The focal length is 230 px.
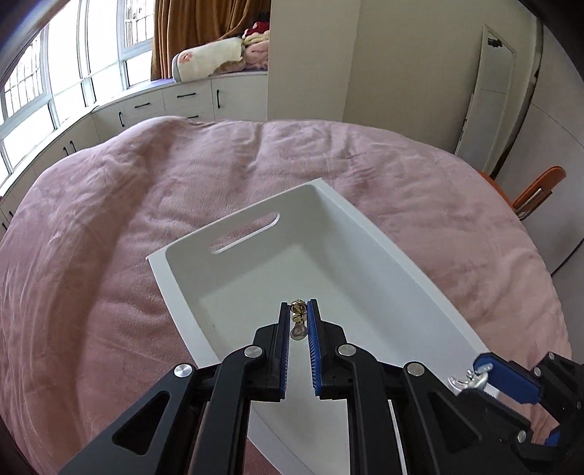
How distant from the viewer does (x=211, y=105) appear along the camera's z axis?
113.8cm

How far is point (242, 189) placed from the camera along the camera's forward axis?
1.146ft

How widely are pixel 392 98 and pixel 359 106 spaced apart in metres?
0.200

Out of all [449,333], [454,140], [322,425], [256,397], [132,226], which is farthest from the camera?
[454,140]

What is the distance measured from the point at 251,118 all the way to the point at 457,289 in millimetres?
1413

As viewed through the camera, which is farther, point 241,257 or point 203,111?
point 203,111

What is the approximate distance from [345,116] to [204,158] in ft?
2.949

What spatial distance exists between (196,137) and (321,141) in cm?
30.5

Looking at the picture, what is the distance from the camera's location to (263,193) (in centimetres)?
34.8

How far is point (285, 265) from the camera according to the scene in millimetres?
276

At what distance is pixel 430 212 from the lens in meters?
0.352

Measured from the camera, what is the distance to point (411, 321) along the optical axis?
19.0 centimetres

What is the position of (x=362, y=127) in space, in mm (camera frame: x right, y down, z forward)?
(198, -362, 557)

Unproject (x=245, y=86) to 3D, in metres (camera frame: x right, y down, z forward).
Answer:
(-0.291, -0.988, 1.041)

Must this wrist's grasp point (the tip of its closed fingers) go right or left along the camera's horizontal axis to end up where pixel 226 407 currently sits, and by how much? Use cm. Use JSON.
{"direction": "left", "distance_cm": 1.9}

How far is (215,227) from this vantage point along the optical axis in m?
0.181

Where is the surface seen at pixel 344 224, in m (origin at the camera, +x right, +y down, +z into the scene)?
(0.049, -0.027, 0.211)

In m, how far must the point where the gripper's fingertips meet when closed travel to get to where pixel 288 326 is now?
0.031

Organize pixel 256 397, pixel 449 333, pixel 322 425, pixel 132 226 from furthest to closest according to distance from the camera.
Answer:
pixel 132 226
pixel 322 425
pixel 449 333
pixel 256 397

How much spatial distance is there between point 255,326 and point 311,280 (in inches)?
3.44

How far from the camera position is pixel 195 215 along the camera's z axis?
29.5 cm

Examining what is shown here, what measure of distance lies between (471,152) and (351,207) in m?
1.569

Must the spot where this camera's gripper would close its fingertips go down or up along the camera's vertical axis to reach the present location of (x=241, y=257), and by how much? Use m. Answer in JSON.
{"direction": "up", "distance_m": 0.030}

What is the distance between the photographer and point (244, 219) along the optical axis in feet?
0.647

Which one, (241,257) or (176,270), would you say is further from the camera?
(241,257)

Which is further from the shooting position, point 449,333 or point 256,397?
point 449,333

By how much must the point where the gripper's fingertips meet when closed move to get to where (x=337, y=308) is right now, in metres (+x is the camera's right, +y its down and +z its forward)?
(0.051, 0.030, 0.120)
